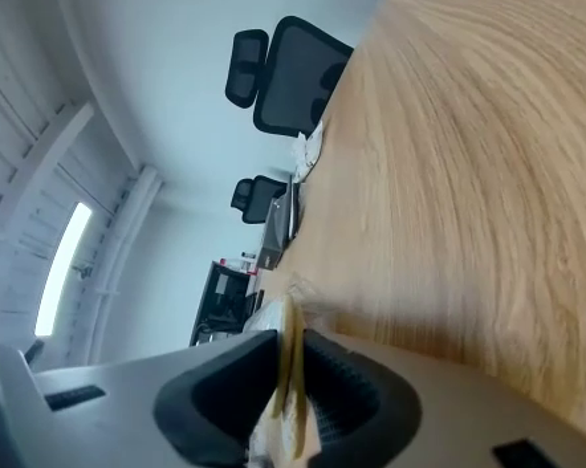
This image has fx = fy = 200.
**Question:** Between point (x=244, y=118) and point (x=141, y=272), which is at greater depth?
**Answer:** point (x=141, y=272)

**Question:** What distance separates point (x=371, y=326) from the camera?
**Answer:** roughly 0.13 m

**Question:** distance from point (x=141, y=272) to point (x=127, y=184)?
**Answer:** roughly 1.34 m

**Question:** Point (x=371, y=230) is less than 0.09 m from camera, true?
**Answer:** no

**Question:** What's the camera depth reading for point (x=143, y=200)?
**Answer:** roughly 2.25 m

**Question:** camera to point (x=228, y=304) distance pls
**Answer:** roughly 2.87 m

